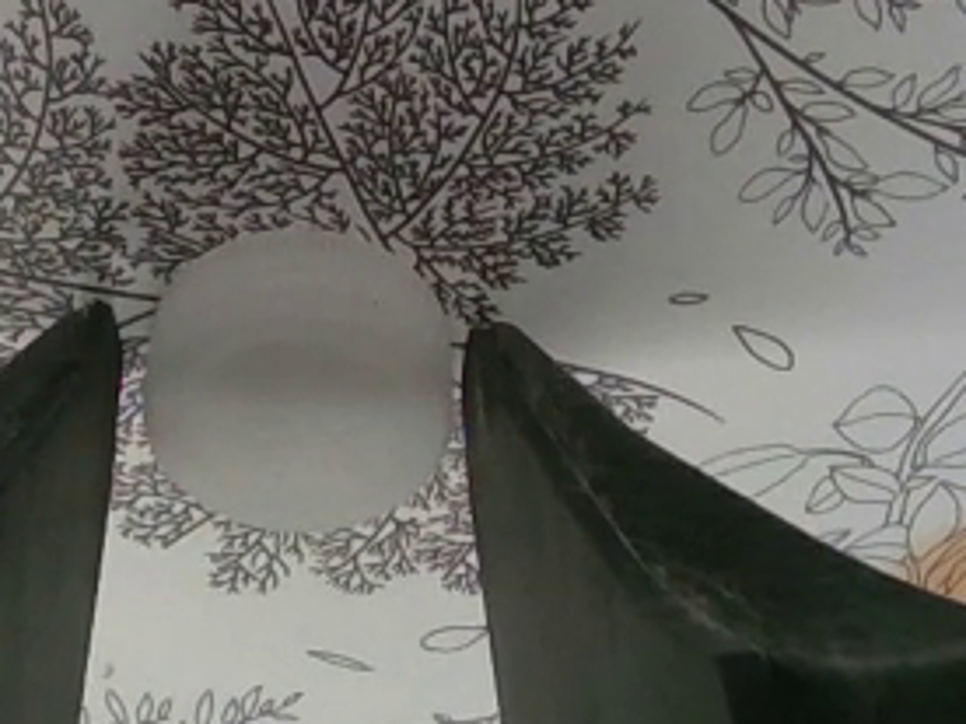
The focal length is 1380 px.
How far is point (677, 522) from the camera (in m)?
0.09
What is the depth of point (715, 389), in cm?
15.2
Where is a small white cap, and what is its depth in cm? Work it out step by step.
Position in the image: (295, 375)
Edges: (289, 537), (311, 230)
Span in pixels = sqrt((311 - 289)^2 + (537 - 230)^2) = 308 px
Real span: about 3.3 cm
Distance = focal length * real span / span in pixels = 1380 * 3.3 / 308 = 14.8 cm
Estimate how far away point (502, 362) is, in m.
0.13
